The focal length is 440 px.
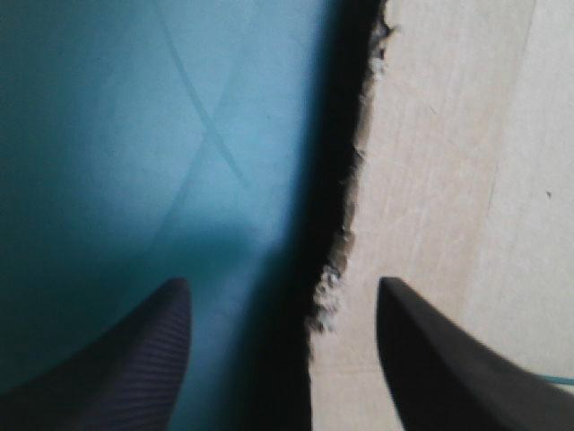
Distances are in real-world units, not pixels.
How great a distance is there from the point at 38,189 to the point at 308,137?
0.288 feet

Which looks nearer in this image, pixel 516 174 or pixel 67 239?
pixel 67 239

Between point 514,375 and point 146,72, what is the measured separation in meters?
0.121

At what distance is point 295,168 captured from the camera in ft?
0.524

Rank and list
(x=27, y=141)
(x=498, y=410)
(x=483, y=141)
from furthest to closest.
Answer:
(x=483, y=141), (x=27, y=141), (x=498, y=410)

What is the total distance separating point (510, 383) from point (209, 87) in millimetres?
114

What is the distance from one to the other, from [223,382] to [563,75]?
0.215 meters

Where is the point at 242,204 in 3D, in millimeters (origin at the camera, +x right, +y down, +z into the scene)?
(-14, 4, 151)

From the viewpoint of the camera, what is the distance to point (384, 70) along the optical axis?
0.526 feet

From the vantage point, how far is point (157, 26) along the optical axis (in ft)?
0.448

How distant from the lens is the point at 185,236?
144 millimetres

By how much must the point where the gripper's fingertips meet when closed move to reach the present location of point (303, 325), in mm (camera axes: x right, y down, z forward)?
(6, 18, 45)

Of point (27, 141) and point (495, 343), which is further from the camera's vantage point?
point (495, 343)

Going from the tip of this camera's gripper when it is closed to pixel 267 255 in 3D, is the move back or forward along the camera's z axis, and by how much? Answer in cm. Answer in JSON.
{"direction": "forward", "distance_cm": 3.7}

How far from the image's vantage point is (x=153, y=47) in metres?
0.137

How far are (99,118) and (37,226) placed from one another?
0.116 ft

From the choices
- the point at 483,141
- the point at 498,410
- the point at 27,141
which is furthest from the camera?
the point at 483,141

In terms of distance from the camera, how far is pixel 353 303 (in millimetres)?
160

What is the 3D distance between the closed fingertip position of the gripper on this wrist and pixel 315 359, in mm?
43

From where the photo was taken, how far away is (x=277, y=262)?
15.8cm

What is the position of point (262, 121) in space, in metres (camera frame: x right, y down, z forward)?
(-0.007, -0.025, 0.152)

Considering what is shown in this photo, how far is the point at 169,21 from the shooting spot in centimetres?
13.8

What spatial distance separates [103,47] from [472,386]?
0.125 m

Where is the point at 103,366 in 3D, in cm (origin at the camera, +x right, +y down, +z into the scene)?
(-3.0, 2.9, 7.5)

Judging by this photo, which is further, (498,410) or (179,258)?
(179,258)

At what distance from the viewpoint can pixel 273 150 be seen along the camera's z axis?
0.155 meters

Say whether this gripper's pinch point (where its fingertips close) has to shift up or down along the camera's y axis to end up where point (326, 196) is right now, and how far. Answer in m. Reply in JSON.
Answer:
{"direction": "up", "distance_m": 0.030}
